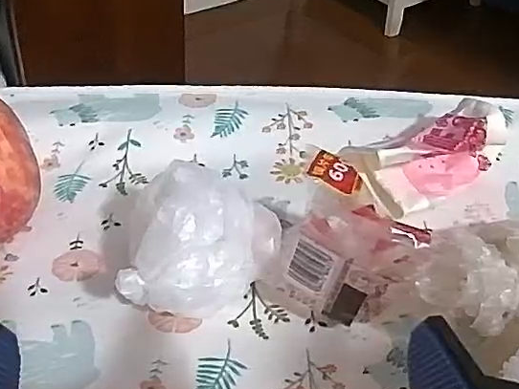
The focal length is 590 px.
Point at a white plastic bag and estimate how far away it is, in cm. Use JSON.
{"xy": [202, 241], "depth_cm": 22.8}
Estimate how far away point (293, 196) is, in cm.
31.0
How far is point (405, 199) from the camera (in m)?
0.30
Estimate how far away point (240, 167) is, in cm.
32.6
